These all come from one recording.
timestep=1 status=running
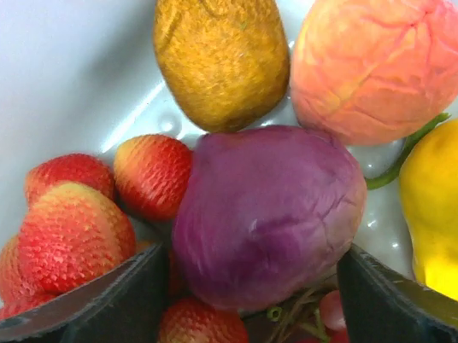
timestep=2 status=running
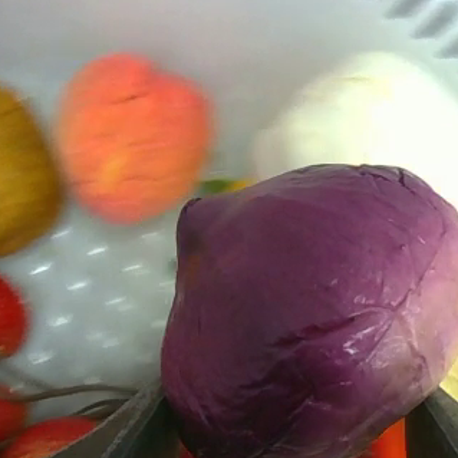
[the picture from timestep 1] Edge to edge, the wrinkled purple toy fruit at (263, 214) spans 6 centimeters.
